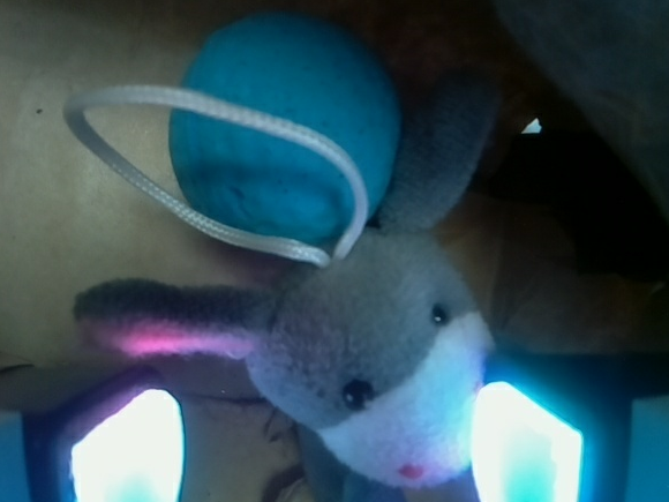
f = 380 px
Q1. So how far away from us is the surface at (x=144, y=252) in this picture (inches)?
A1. 3.2 inches

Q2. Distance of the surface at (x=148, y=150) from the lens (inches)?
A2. 3.1 inches

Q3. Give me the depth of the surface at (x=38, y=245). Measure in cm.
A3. 7.2 centimetres

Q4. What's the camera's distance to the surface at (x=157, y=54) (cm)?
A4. 7.5 centimetres

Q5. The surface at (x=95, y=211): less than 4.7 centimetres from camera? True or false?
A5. False

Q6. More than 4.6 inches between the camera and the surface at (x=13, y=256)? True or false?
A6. False

